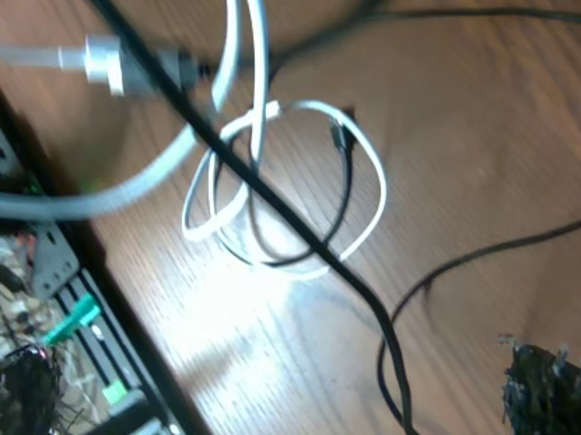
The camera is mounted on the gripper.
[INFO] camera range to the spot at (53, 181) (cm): 47.6
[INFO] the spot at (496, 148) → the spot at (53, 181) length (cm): 42.7
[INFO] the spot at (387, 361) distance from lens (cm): 36.3
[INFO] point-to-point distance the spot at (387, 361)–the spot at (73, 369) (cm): 31.6
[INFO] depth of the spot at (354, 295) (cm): 37.0
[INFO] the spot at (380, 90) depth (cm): 36.1
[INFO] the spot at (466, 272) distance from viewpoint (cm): 34.2
